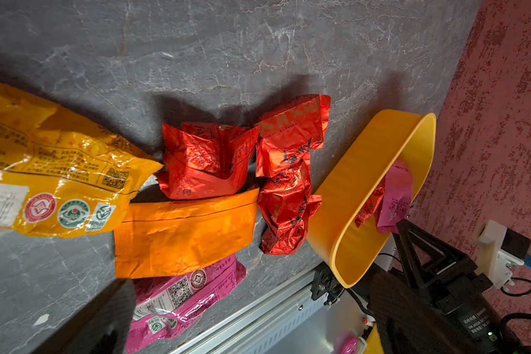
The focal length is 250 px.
Would denying that the yellow barcode packet at (x=9, y=162) is to the left of the pink printed packet at (x=398, y=176) be a mistake?

yes

For the pink printed packet at (x=398, y=176) and the yellow barcode packet at (x=9, y=162) to be equally far from the camera by moving only the yellow barcode packet at (x=9, y=162), should the yellow barcode packet at (x=9, y=162) go away from the camera or toward the camera?

away from the camera

With one ping from a sonar on the camera, would it pick up the echo off the yellow barcode packet at (x=9, y=162) after the one off the pink printed packet at (x=398, y=176)?

no

Should I advise someone starting from the pink printed packet at (x=398, y=176) to search to the left in the image for the yellow barcode packet at (x=9, y=162)?

yes

